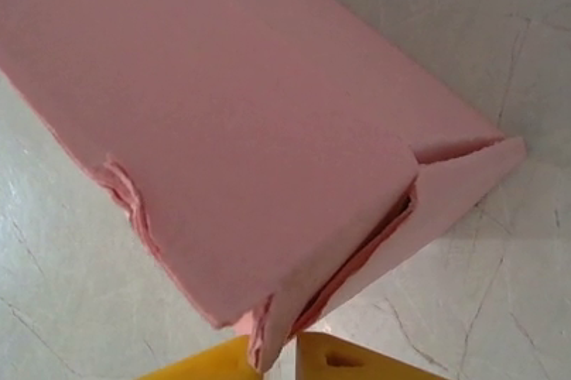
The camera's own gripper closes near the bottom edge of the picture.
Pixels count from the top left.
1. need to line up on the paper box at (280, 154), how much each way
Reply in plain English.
That's 0.00 m to the left and 0.04 m up.
